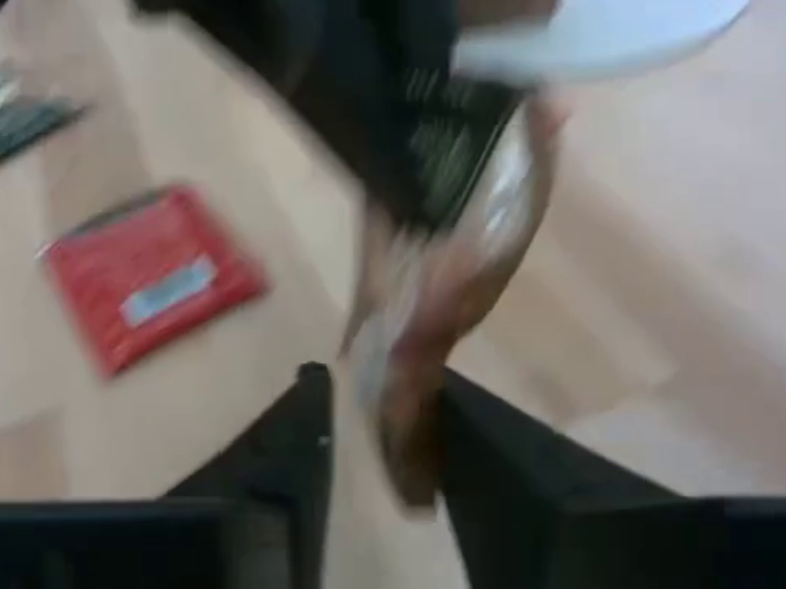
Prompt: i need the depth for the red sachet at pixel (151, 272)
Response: That's 19.8 centimetres.

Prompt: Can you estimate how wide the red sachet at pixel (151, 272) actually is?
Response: It measures about 6.2 centimetres.

